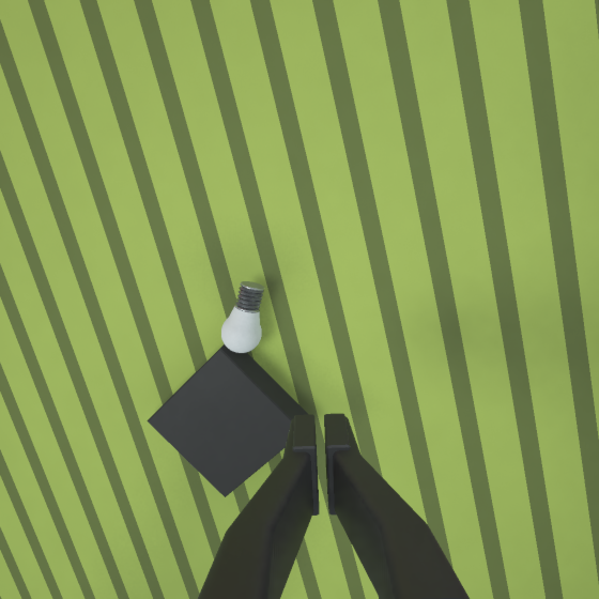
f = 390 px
Prompt: Could you estimate how far the box located at <228, 419> is from the camera (centimetres)? Digits only.
Response: 22.3

Prompt: Could you estimate how far the spot at <199, 0> is from the camera (centimetres)? Digits only.
Response: 19.7

Prompt: Could you estimate how far the spot at <236, 33> is from the camera (centimetres)? Digits only.
Response: 19.7

Prompt: Could you estimate how far the spot at <320, 114> is from the camera (centimetres)? Digits only.
Response: 19.9

Prompt: Could you estimate how far the bulb located at <244, 320> is from the camera (centimetres)? Digits only.
Response: 20.9

Prompt: Could you estimate how far the spot at <127, 572> is from the camera (centimetres)? Digits only.
Response: 28.8

Prompt: Straight-line distance, the bulb located at <244, 320> to the spot at <320, 114> (centimetres)? Digits only.
Response: 11.4

